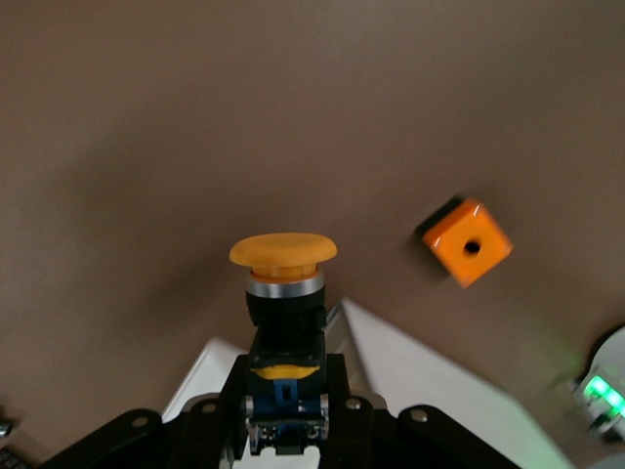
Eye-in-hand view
Input: Tell me how far into the scene the surface at (440, 414) sits, measured from the camera. Report lengths in centimeters. Just the number.
Output: 11.0
Input: Tell me how far into the scene the surface at (584, 223) sits, measured from the camera. Report lengths in centimeters. Just the number.
Output: 52.6
Input: How far from the camera would you say the surface at (204, 67) is? Report lengths in centimeters. Just the number.
Output: 43.4
Input: Quick one: how much further out is the surface at (605, 310) than the surface at (530, 182)? Report lengths in centimeters. Just the number.
Output: 7.5
Input: what depth is the surface at (413, 31) at
Report lengths in centimeters. Just the number.
Output: 43.3
Input: What distance is there between the surface at (413, 31) and the surface at (440, 414)? Report lengths in centimeters. Just the number.
Output: 44.0
Input: What distance separates the surface at (331, 232) from the camera? Report lengths in centimeters. Just the number.
Output: 50.8
Input: Tell me how far it is between the surface at (530, 182) and the surface at (605, 310). Report lengths in centimeters. Just the number.
Output: 25.7
